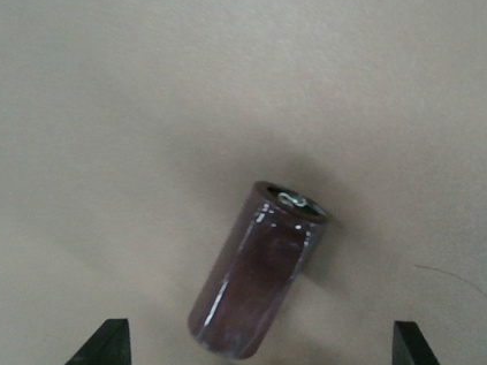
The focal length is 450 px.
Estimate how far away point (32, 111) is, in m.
0.184
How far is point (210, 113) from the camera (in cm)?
17.7
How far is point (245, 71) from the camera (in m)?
0.173
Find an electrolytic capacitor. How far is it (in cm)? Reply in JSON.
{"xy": [260, 270], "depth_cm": 15.5}
